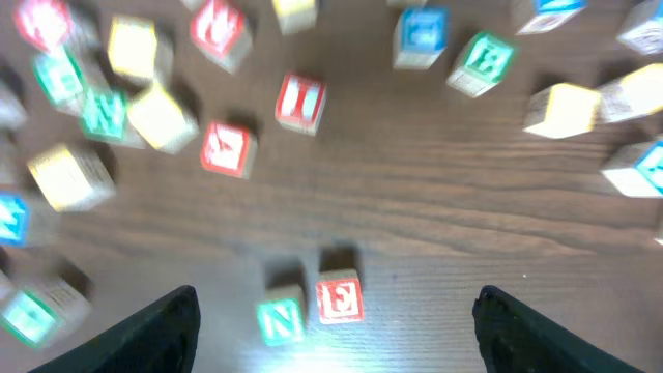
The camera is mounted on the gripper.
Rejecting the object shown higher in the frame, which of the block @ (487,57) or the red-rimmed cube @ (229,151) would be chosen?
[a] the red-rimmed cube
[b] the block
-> a
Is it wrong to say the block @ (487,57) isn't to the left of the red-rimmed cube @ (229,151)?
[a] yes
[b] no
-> b
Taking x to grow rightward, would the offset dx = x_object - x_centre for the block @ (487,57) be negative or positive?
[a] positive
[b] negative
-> a
